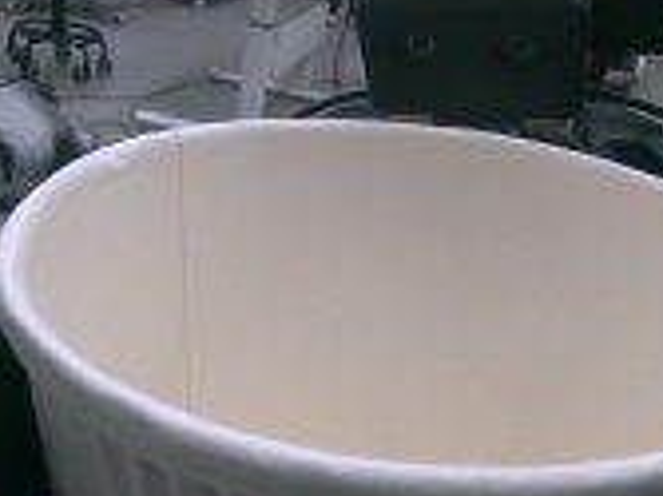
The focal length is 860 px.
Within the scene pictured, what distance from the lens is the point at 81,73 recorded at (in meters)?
3.11

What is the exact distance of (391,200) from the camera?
4.34 inches

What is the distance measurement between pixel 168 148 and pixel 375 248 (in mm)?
28

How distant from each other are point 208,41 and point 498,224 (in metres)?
3.90

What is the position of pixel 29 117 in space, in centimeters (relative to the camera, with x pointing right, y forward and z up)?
(-68.7, 197.0, 29.7)

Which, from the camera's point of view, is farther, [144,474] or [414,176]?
[414,176]

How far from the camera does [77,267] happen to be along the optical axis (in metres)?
0.09

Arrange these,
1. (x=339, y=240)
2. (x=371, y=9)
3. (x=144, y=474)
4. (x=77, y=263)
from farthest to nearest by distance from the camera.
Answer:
(x=371, y=9)
(x=339, y=240)
(x=77, y=263)
(x=144, y=474)

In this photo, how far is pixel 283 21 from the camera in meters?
2.66

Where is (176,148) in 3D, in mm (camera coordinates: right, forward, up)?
(-18, 100, 11)

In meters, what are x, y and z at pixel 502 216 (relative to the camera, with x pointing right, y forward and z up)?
(0.021, 0.107, 0.004)

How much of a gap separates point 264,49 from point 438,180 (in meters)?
2.58

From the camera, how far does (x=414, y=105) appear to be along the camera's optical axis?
163 millimetres

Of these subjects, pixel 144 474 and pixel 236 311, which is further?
pixel 236 311

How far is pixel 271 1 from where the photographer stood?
259.1cm

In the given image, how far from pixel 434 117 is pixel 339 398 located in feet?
0.24

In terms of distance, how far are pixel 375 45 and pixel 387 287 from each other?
64mm

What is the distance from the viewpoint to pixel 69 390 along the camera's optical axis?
0.06 metres

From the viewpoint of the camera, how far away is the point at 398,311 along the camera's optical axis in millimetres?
106

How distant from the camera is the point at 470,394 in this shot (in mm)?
103

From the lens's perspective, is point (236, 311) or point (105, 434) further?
point (236, 311)

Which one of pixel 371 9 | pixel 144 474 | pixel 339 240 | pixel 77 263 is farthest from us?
pixel 371 9
